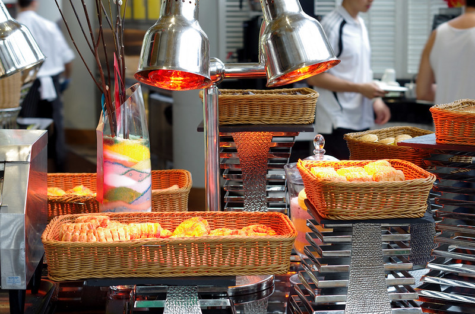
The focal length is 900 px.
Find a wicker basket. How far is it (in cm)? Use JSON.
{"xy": [173, 249], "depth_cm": 185.6}
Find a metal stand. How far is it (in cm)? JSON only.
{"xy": [357, 268], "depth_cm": 193.5}
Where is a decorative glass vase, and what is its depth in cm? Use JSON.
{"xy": [124, 157], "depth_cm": 211.9}
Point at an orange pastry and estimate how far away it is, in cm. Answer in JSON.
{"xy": [192, 227], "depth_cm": 196.9}
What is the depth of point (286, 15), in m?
1.749
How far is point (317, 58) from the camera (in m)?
1.726
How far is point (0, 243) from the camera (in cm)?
191.5
